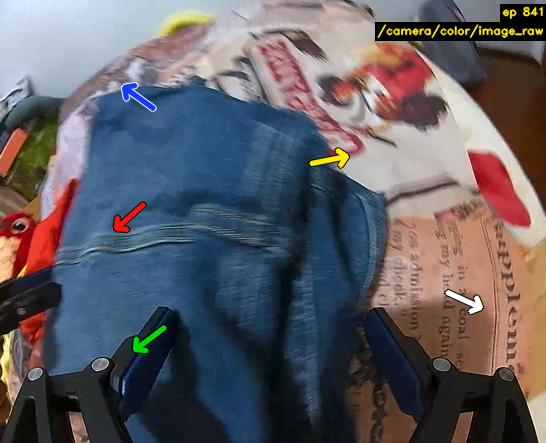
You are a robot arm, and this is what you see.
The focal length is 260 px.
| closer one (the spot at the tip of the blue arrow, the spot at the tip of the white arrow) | The spot at the tip of the white arrow |
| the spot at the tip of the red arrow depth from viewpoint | 14.1 centimetres |
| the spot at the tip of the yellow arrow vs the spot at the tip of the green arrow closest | The spot at the tip of the green arrow |
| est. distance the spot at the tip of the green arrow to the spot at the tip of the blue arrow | 53.0 centimetres |
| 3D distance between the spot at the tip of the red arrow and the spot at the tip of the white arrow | 23.5 centimetres |
